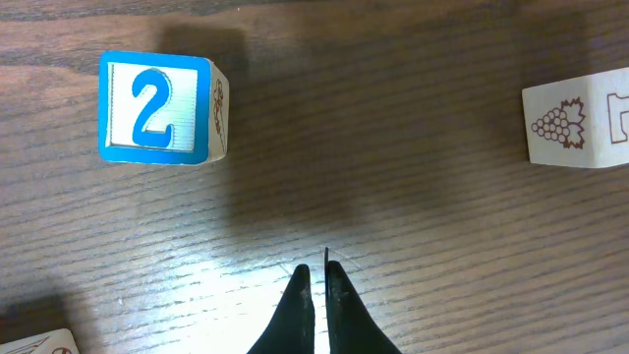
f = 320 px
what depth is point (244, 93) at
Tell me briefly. Depth: 117 millimeters.
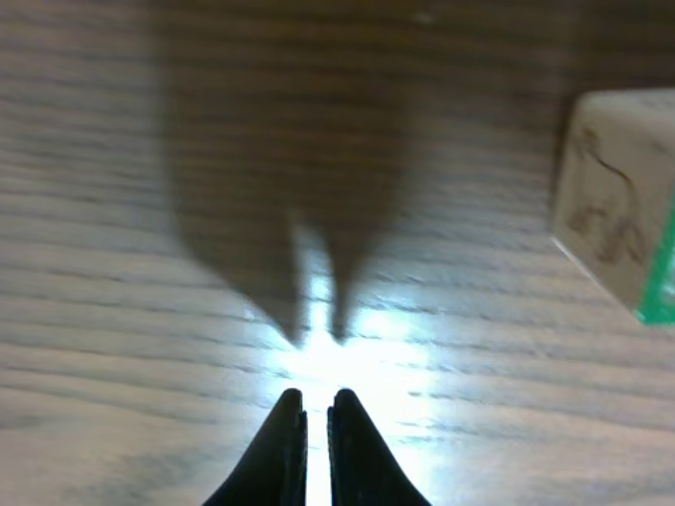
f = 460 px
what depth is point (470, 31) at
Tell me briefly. Depth: 79 millimeters.
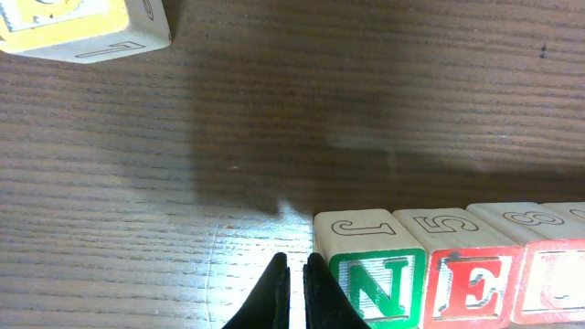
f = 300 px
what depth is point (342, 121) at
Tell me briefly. Depth: 106 millimeters.
